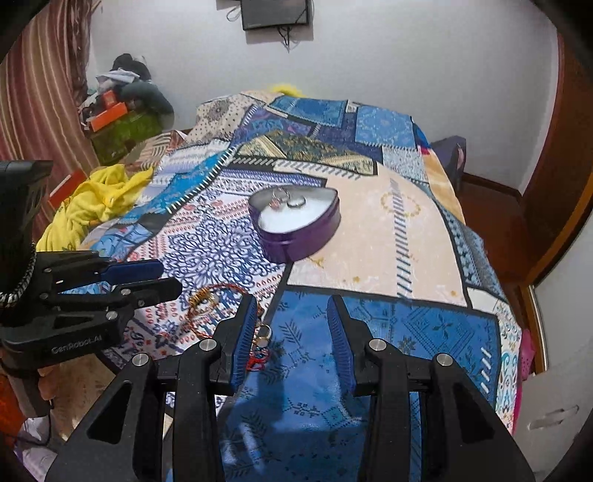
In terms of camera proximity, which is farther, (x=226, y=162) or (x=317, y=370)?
(x=226, y=162)

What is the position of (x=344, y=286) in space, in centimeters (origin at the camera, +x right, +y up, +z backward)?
(4.6, -3.3, -18.2)

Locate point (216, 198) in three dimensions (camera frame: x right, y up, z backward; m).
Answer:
(-0.103, 0.067, -0.311)

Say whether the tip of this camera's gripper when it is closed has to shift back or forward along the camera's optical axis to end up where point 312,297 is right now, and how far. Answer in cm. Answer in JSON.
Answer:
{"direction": "forward", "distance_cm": 5.2}

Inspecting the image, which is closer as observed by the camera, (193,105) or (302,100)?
(302,100)

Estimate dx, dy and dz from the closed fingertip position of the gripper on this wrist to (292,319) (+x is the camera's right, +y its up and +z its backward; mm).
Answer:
(2, -20, -41)

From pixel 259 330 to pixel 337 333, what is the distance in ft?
0.286

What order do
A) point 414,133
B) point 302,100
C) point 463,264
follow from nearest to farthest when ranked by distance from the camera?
point 463,264, point 414,133, point 302,100

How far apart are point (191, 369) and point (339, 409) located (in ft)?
0.333

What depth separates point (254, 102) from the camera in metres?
0.618

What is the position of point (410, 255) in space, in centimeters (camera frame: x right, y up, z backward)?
(11.5, -0.9, -19.7)

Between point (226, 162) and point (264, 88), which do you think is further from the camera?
point (264, 88)

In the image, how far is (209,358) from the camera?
0.067m

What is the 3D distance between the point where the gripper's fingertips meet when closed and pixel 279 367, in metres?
0.049

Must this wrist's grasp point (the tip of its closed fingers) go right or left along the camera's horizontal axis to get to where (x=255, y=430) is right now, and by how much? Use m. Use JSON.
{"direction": "left", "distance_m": 0.022}

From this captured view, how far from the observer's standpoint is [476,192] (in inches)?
50.05

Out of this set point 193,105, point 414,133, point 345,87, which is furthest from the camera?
point 193,105

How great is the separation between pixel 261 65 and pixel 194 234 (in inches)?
55.17

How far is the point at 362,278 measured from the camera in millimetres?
185

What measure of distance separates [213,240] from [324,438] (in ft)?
0.722

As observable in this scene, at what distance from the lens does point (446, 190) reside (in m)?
0.466

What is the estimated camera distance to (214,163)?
1.184 feet

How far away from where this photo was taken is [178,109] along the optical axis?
1393 millimetres

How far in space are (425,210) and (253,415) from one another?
28.0cm

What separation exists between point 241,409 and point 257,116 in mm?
659

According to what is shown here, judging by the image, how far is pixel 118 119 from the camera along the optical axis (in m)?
1.042

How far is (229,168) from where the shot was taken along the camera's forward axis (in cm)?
35.6
